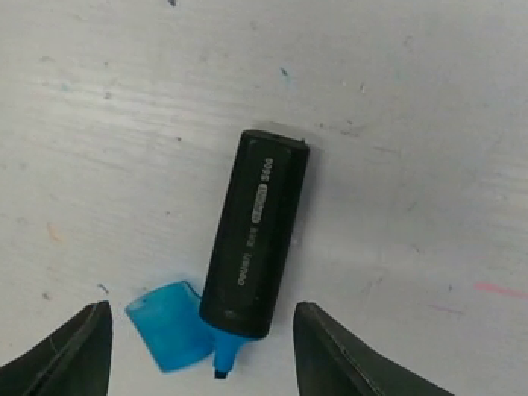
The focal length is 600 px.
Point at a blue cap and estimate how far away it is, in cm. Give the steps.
Pixel: (179, 339)
Opposite edges: (154, 289), (195, 362)
Apparent size = sqrt((195 - 154)^2 + (362 - 289)^2) = 84 px
Actual size ≈ 3.3 cm
Depth = focal length * actual size / apparent size = 600 * 3.3 / 84 = 23.6 cm
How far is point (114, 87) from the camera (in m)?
0.224
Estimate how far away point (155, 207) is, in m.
0.234
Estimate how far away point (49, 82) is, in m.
0.233
